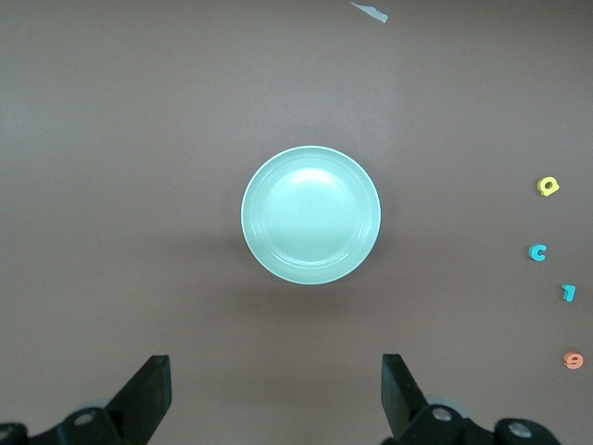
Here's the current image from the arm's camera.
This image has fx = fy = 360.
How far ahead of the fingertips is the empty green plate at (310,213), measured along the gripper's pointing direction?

37.0cm more.

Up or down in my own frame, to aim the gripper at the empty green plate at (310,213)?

Go up.

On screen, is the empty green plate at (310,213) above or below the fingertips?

The empty green plate at (310,213) appears above the fingertips in the image.

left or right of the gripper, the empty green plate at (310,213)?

Right!

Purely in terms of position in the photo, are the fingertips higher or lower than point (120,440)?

The fingertips are higher in the photo.

